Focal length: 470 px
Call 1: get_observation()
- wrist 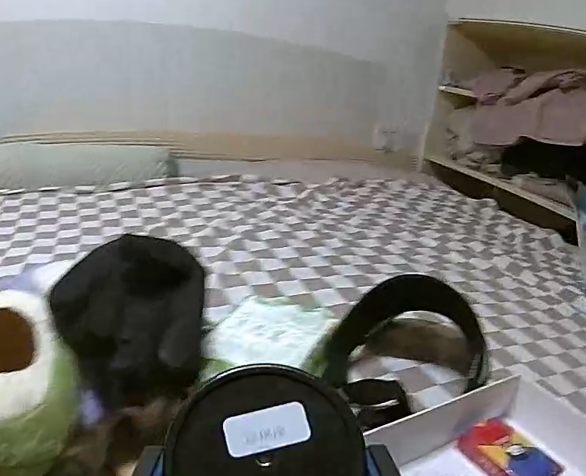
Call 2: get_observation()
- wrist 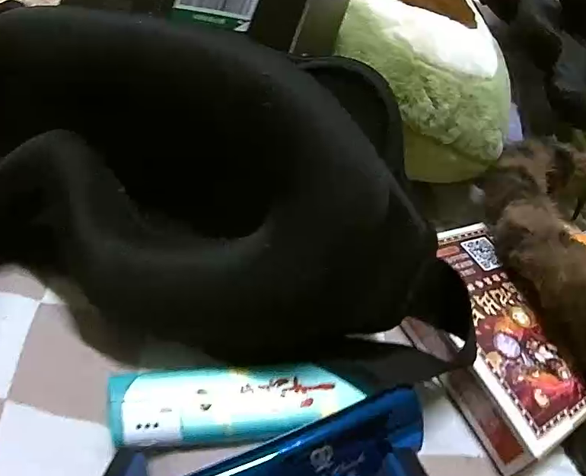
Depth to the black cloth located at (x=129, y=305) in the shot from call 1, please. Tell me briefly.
Somewhere near 34.6 cm.

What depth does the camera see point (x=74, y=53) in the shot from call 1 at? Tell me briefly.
Its depth is about 99.8 cm.

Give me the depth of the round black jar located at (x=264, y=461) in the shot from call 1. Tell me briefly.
Approximately 9.4 cm.

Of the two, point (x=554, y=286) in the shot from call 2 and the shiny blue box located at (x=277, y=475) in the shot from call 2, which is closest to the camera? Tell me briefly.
It's the shiny blue box located at (x=277, y=475) in the shot from call 2.

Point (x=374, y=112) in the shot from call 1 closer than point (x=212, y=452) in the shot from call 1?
No.

